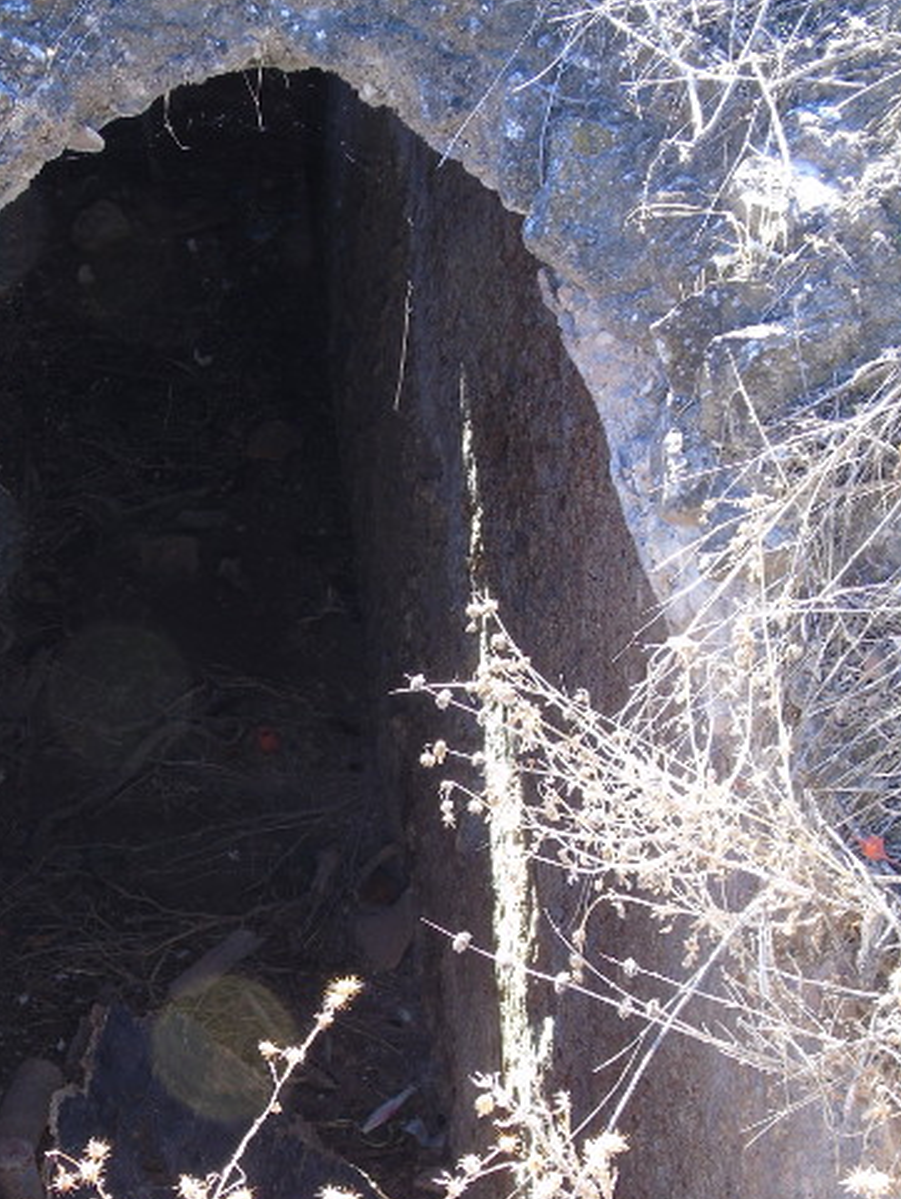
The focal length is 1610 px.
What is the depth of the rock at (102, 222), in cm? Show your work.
Endpoints: (72, 239), (128, 213)
Physical size ≈ 21.7 cm
Size in the image = √((128 − 72)² + (239 − 213)²) = 62 px
Depth = focal length × physical size / size in the image = 1610 × 21.7 / 62 = 563.5 cm
